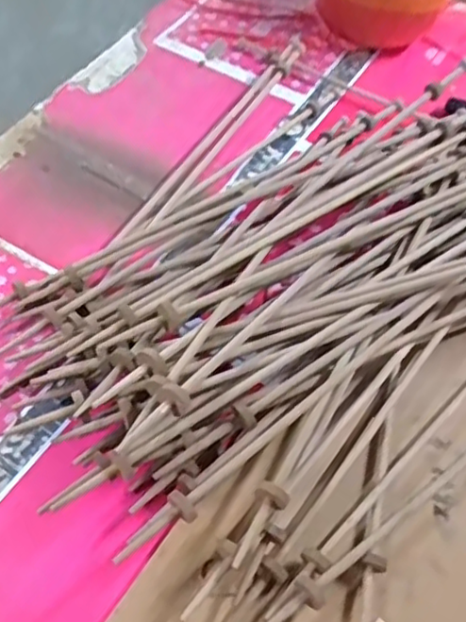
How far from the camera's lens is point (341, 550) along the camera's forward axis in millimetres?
651

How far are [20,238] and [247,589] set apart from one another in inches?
21.32

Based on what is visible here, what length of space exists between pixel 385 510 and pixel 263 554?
0.14m

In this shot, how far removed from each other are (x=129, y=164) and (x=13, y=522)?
526 mm

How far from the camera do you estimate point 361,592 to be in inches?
25.06

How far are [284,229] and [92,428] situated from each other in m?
0.32

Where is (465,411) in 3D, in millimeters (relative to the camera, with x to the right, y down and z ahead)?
(267, 117, 764)

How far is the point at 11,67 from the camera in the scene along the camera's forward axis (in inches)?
75.15

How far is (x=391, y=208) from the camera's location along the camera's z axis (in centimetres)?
89.4

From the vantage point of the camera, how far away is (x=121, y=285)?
83.3 cm

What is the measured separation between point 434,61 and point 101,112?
0.57 metres

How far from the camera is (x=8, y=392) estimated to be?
0.76 metres

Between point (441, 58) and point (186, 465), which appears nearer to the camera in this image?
point (186, 465)

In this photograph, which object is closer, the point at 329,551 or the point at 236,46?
the point at 329,551

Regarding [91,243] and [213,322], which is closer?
[213,322]

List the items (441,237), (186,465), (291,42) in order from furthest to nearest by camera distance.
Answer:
(291,42) → (441,237) → (186,465)

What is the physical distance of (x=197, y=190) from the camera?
94.2 cm

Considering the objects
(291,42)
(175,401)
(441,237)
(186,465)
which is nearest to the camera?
(175,401)

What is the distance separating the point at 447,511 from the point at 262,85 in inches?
27.30

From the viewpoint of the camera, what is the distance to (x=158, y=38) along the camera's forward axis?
116.1cm

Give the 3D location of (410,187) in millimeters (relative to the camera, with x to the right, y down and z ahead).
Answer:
(222, -152, 862)

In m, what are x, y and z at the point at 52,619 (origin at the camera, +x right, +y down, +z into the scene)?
(-0.178, 0.304, 0.613)

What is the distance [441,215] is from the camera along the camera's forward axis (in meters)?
0.83
